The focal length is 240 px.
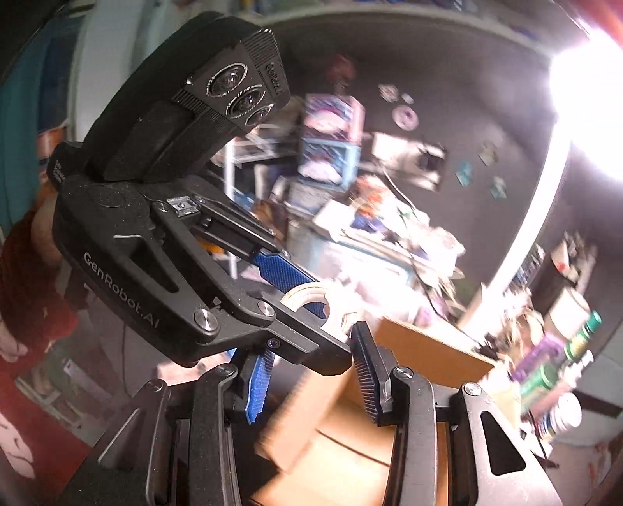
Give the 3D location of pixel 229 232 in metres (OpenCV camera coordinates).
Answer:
(-0.049, -0.020, 0.138)

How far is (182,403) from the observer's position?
62 millimetres

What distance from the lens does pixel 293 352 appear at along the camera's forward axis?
0.089 meters

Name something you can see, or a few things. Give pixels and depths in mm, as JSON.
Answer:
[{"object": "box", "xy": [421, 350], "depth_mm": 200}, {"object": "tape roll", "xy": [308, 292], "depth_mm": 135}]

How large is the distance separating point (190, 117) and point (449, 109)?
51.2 centimetres

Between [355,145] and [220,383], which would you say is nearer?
[220,383]

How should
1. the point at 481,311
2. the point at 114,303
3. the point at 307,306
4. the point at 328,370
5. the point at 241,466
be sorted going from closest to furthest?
the point at 114,303 → the point at 328,370 → the point at 307,306 → the point at 241,466 → the point at 481,311

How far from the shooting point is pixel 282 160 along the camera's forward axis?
549 millimetres

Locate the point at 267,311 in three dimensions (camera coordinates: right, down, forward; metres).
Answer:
(-0.015, 0.016, 0.080)

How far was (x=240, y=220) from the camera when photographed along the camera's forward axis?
0.466 feet

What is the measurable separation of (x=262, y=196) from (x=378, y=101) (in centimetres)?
34.9

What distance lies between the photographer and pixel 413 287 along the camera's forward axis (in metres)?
0.383

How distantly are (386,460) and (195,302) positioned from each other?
308mm

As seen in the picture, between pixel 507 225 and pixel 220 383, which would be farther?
pixel 507 225

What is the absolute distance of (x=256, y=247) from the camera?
0.478 feet

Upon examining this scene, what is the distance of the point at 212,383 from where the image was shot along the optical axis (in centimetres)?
6.8

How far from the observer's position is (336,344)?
0.338 feet

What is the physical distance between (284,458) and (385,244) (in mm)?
340
